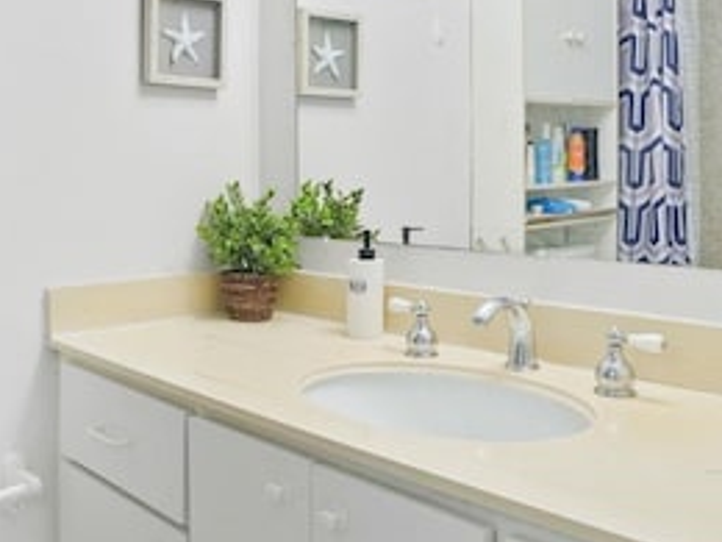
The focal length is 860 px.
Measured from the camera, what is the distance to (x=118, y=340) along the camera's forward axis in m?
1.72

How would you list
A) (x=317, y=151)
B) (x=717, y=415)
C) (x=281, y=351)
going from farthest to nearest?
(x=317, y=151) > (x=281, y=351) > (x=717, y=415)

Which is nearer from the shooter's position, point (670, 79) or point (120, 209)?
point (670, 79)

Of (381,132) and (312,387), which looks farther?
(381,132)

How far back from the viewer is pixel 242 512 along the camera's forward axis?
1.35m

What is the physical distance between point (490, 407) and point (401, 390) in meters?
0.16

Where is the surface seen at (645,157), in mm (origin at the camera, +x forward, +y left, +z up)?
(1539, -463, 198)

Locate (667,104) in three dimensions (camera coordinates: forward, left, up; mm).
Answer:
(1501, -489, 280)

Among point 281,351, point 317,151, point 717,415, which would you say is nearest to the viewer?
point 717,415

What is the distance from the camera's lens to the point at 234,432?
1352 mm

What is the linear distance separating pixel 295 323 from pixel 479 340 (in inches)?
17.2

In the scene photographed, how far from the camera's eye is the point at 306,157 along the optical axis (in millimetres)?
2025

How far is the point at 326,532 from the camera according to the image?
1.23m

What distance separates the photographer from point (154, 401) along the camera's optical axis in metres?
1.48

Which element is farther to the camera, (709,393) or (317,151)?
(317,151)

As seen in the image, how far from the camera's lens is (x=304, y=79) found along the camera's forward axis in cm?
199

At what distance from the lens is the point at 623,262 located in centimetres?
159

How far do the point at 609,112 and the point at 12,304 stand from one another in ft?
3.88

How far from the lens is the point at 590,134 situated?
5.23 feet

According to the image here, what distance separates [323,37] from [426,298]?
0.64 metres

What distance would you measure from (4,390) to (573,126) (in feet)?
3.95

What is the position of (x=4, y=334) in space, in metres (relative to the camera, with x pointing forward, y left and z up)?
(1.65, 0.72, -0.13)

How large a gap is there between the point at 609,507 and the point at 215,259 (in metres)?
1.21
